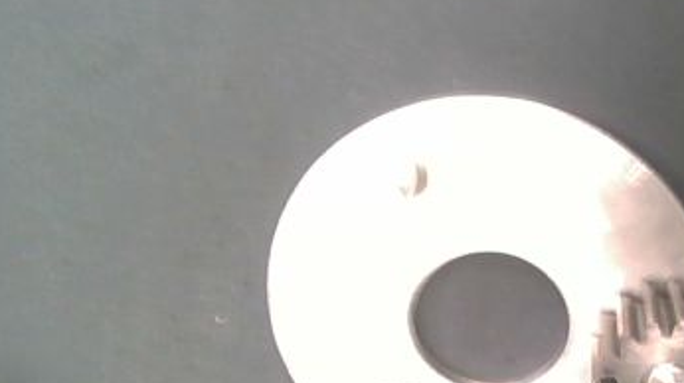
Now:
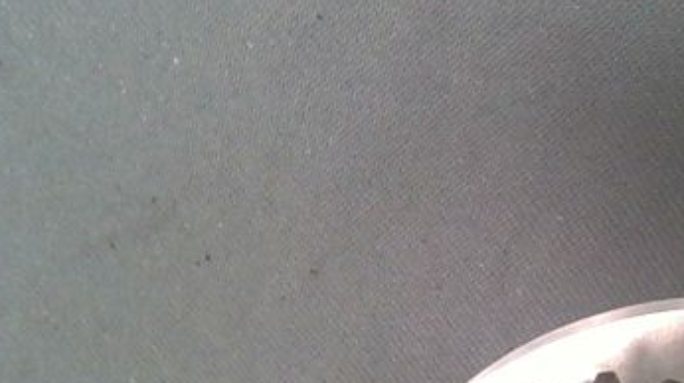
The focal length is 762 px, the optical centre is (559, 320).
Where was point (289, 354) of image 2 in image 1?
[243, 137]
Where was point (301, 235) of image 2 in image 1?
[243, 57]
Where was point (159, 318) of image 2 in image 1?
[156, 115]
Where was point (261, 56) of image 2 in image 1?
out of view
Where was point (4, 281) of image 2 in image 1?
[51, 91]
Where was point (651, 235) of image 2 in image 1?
[466, 54]
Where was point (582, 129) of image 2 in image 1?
out of view
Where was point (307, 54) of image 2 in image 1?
out of view
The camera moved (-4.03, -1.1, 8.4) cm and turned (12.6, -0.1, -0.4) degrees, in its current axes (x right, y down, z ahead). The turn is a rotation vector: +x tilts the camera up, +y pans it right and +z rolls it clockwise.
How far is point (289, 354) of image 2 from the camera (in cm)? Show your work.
Same point in image 1: (243, 137)
Lens distortion: small
With the camera's turn undone = (243, 137) rotated by (-12.6, 0.1, 0.4) degrees = (254, 306)
Shift in y = 306 - 354 = -48 px
Pixels from centre = 306 - 320 = -14 px
Depth = (focal length · move down - pixels from centre · move ahead) / shift = (762 · (-1.1) - (-14) · 8.4) / (-48) = (-838.2 - (-117.6)) / (-48) = -720.6 / (-48) = 15.0 cm
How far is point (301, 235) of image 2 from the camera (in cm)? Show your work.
Same point in image 1: (243, 57)
Lens distortion: small
With the camera's turn undone = (243, 57) rotated by (-12.6, 0.1, 0.4) degrees = (261, 232)
Shift in x = 261 - 301 = -40 px
Pixels from centre = 261 - 559 = -298 px
Depth = (focal length · move right - pixels from centre · move ahead) / shift = (762 · (-4.03) - (-298) · 8.4) / (-40) = (-3070.86 - (-2503.2)) / (-40) = -567.66 / (-40) = 14.2 cm
